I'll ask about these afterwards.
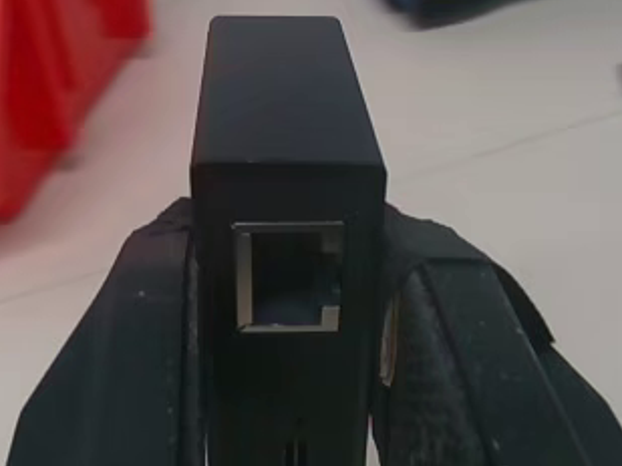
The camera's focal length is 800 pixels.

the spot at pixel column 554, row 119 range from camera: 30.1 cm.
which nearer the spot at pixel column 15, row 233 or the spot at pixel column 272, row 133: The spot at pixel column 272, row 133.
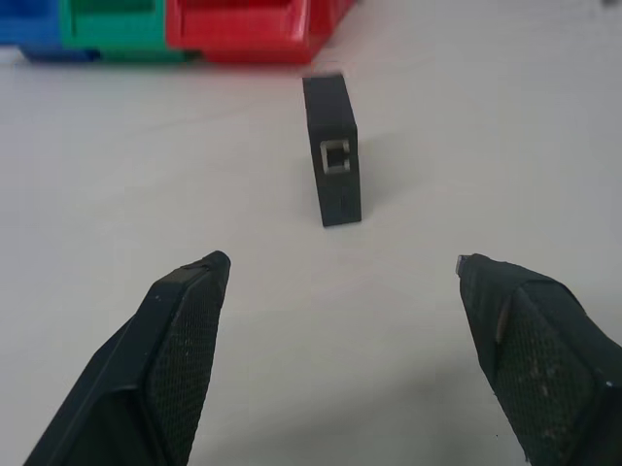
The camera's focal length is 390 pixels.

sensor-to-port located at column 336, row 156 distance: 16.8 cm.
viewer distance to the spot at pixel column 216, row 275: 9.3 cm.
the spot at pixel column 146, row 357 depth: 6.0 cm.
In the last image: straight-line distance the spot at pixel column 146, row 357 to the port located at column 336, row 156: 12.6 cm.
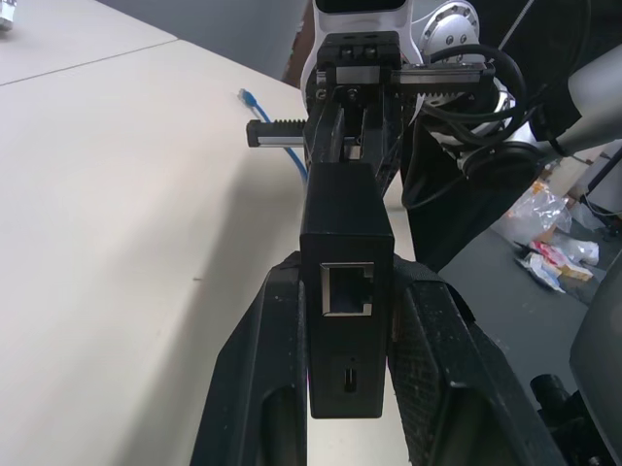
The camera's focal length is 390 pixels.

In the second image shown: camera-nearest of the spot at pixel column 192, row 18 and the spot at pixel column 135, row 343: The spot at pixel column 135, row 343.
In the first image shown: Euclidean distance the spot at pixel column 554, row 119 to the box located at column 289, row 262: 24.4 cm.
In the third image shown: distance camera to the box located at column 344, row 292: 8.0 cm.
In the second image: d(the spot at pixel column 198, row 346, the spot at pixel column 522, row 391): 6.4 cm.
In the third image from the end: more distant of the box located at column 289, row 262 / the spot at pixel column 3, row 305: The spot at pixel column 3, row 305.
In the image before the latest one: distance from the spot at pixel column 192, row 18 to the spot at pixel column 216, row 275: 27.9 cm.
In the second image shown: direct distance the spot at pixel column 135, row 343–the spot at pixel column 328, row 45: 34.8 cm.
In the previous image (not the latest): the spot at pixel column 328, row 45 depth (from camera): 34.9 cm.
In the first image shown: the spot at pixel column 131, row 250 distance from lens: 7.9 cm.
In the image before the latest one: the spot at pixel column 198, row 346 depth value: 7.9 cm.
